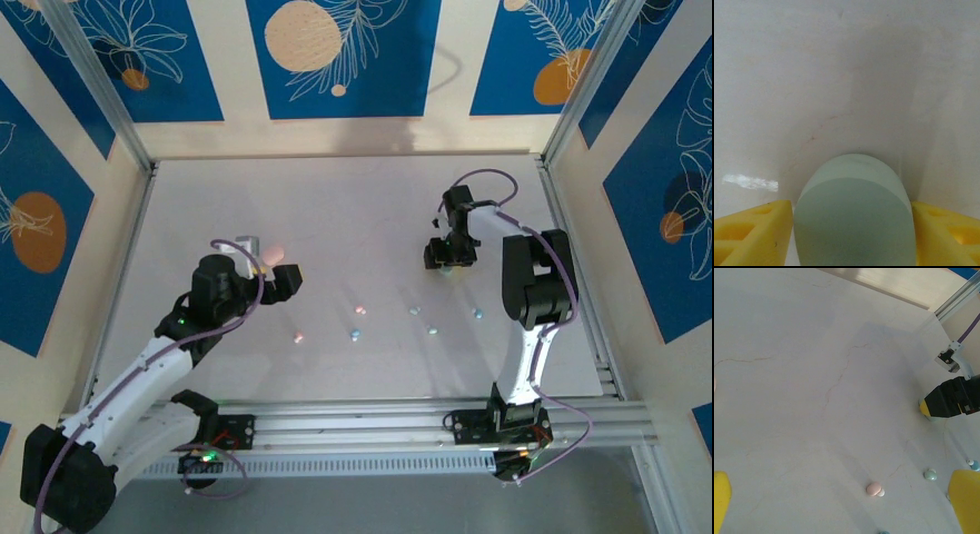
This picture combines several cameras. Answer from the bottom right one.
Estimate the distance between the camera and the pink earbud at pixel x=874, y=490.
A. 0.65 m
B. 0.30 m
B.
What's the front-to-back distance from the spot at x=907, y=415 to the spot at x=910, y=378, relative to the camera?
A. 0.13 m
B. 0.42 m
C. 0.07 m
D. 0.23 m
C.
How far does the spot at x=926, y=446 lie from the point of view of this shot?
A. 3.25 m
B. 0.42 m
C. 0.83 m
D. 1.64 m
B.
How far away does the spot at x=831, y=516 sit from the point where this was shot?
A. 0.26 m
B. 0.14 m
A.
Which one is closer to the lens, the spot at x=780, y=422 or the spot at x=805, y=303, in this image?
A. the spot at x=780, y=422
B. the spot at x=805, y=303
A.
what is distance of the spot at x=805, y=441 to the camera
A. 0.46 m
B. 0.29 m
B.
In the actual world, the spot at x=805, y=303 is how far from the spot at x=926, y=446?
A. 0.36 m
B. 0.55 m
A.
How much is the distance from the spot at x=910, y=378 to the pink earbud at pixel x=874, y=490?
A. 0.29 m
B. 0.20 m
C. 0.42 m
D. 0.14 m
A.
